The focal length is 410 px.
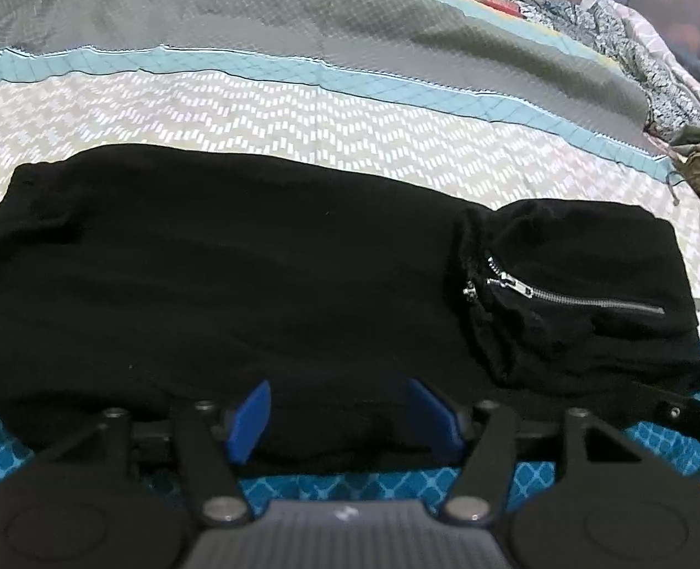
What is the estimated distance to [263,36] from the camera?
520 mm

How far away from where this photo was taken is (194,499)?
0.060 m

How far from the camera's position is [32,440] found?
115 millimetres

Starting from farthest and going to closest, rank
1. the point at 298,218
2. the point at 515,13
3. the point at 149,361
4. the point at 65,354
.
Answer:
the point at 515,13
the point at 298,218
the point at 149,361
the point at 65,354

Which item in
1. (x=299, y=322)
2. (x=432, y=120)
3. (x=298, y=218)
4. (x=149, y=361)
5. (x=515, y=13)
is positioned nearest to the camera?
(x=149, y=361)

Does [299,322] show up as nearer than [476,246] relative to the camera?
Yes

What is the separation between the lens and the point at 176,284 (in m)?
0.200

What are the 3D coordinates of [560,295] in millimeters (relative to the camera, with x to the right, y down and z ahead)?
(143, 7, 256)

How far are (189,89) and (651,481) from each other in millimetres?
471

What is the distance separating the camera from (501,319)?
0.236m

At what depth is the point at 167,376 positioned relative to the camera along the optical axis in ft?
0.525

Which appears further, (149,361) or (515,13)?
(515,13)

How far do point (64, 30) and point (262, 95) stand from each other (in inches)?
16.32

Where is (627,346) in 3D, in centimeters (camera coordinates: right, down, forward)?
(20.1, 4.4, 24.7)

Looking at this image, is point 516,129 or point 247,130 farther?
point 516,129

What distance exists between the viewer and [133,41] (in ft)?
1.519

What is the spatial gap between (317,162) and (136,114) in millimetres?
188

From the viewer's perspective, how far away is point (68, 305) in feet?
0.522

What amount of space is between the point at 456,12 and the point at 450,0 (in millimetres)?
49

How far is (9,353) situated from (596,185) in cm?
56.2

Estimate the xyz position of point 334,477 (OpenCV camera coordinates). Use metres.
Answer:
(-0.007, 0.092, 0.182)

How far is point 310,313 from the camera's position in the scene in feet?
0.715

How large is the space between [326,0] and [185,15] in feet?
0.743
